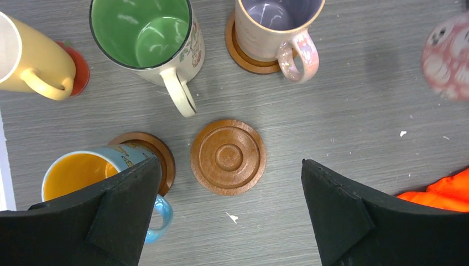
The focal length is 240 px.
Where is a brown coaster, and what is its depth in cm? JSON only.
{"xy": [228, 153], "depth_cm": 34.4}
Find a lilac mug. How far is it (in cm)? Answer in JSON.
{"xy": [272, 21], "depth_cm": 34.2}
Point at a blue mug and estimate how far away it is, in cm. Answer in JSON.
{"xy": [85, 166], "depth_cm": 27.1}
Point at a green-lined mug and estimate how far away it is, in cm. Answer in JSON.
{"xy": [147, 34], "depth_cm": 32.9}
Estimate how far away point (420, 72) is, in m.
0.348
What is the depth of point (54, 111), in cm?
34.9
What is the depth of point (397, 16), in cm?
34.5
